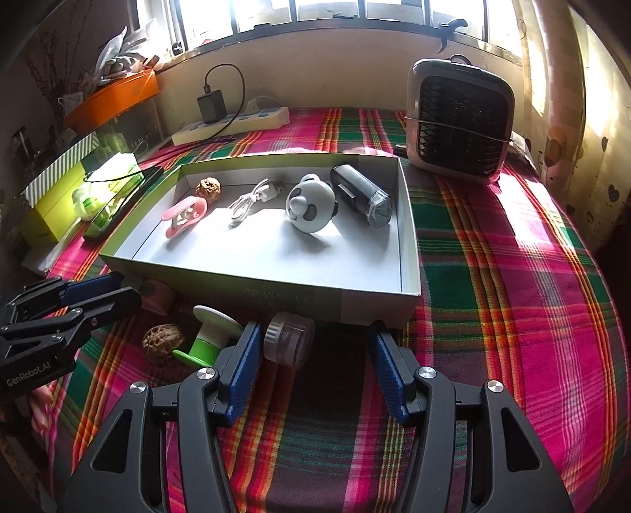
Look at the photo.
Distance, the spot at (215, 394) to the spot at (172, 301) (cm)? 10.6 cm.
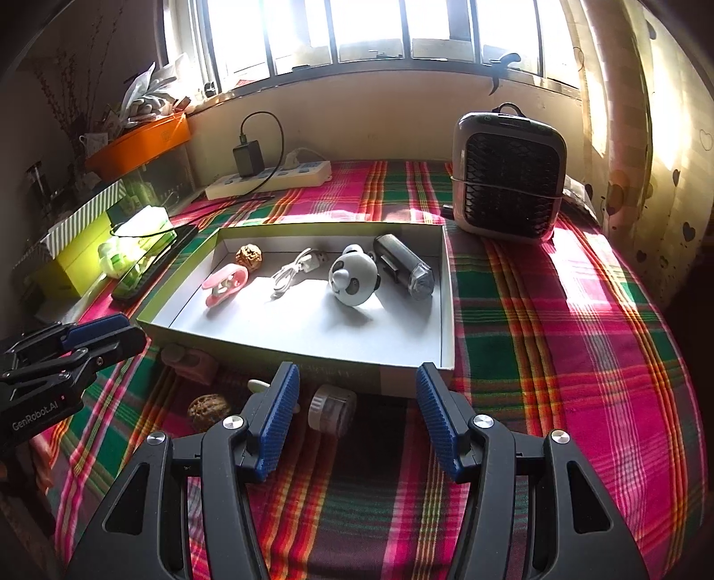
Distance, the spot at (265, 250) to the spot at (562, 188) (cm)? 31.6 cm.
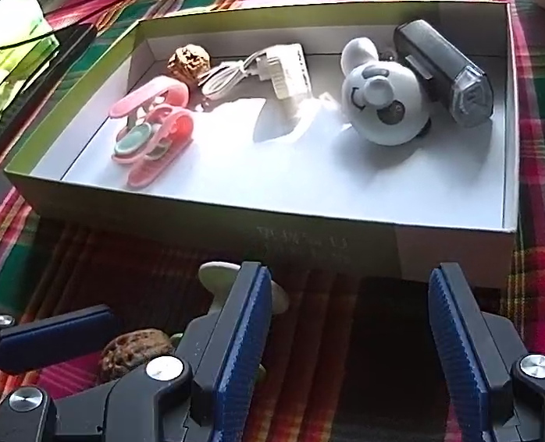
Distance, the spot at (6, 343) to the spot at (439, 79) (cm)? 21.2 cm.
